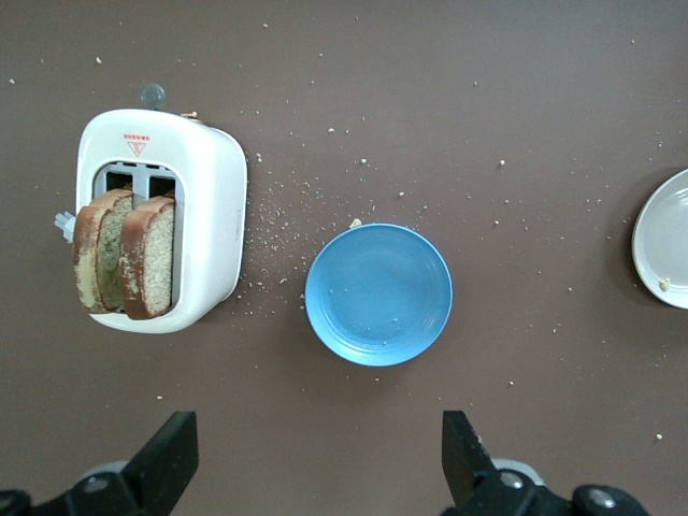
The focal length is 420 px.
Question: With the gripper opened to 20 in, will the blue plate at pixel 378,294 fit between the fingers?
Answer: Yes

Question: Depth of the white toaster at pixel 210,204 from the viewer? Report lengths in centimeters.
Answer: 41.2 cm

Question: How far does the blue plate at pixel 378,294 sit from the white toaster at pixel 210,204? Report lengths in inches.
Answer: 10.3 in

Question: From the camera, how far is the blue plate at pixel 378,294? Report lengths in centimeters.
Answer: 57.4 cm

